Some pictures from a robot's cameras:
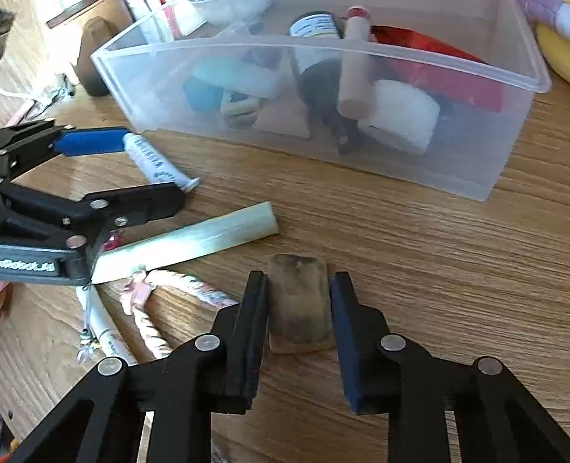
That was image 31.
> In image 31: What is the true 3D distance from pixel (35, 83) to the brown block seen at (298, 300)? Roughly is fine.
541 millimeters
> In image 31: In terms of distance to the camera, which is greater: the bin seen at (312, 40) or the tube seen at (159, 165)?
The tube
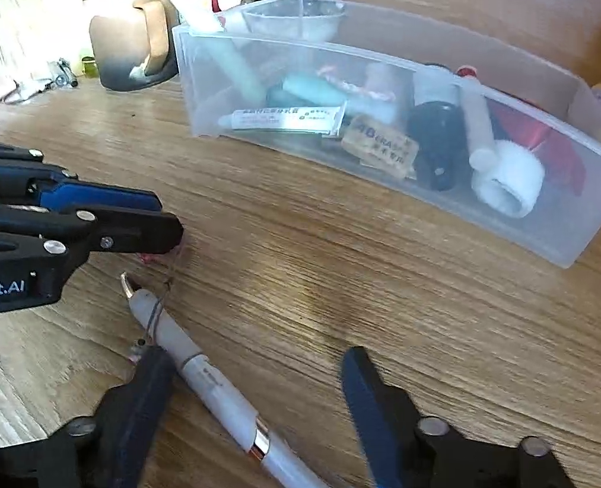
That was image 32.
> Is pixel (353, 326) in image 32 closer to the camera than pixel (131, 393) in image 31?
No
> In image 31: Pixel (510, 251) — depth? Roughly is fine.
121 millimeters
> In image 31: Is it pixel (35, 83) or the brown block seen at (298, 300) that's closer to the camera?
The brown block seen at (298, 300)
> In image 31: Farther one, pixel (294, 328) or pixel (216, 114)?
Pixel (216, 114)
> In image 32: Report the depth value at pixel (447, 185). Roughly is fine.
178 millimeters
